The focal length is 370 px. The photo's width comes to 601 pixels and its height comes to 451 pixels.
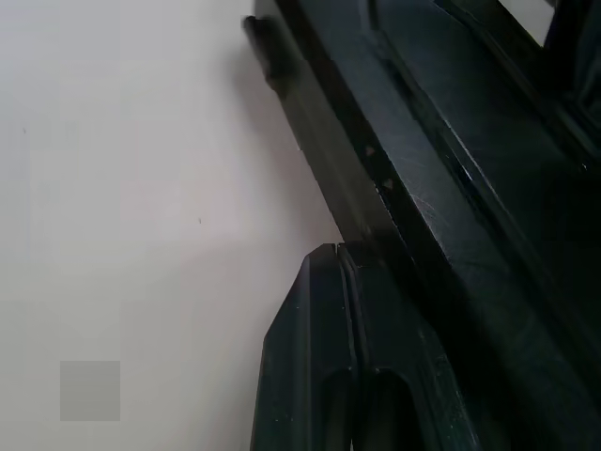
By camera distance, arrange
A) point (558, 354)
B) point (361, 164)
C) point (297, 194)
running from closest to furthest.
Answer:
point (558, 354) → point (361, 164) → point (297, 194)

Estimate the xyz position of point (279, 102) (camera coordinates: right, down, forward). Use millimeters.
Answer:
(-7, -43, 128)

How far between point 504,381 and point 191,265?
0.076 metres

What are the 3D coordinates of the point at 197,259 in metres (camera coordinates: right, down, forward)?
(-0.027, 0.009, 0.101)

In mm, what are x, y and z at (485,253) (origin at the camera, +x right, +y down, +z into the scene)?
(36, 5, 72)

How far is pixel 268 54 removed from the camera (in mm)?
118

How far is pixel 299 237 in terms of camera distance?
10.8 centimetres

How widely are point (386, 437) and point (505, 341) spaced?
0.027m

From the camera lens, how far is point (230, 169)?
0.114 meters

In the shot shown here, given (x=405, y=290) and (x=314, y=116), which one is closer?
(x=405, y=290)

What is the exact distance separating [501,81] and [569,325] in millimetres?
65

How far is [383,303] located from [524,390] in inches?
1.06

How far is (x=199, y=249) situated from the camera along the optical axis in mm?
102

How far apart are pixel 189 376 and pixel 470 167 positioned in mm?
80

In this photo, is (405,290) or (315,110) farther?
(315,110)

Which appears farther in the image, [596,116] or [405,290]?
[596,116]

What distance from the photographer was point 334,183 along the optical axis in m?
0.098

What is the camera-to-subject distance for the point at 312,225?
110 millimetres

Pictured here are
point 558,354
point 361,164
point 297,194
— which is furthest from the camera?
point 297,194

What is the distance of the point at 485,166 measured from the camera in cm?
8.2

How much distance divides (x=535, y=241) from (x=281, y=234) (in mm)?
63

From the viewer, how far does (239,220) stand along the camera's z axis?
0.108 meters

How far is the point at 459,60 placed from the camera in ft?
0.323
